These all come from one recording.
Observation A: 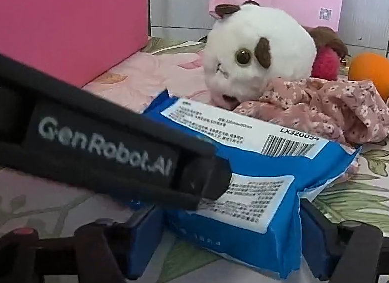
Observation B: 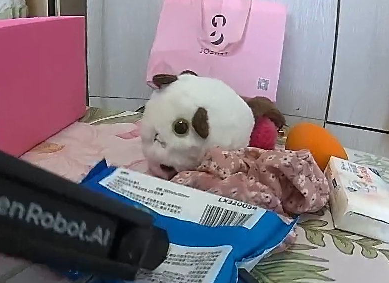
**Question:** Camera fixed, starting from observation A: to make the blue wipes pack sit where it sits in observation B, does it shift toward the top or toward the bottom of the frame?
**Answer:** Toward the bottom.

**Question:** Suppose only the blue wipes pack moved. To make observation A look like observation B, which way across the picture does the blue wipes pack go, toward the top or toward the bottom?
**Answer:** Toward the bottom.

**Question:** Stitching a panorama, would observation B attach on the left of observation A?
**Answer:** No.

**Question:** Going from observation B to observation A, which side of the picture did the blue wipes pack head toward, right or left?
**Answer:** Right.

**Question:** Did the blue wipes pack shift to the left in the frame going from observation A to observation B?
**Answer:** Yes.

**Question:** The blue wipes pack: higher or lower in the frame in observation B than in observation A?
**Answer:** Lower.

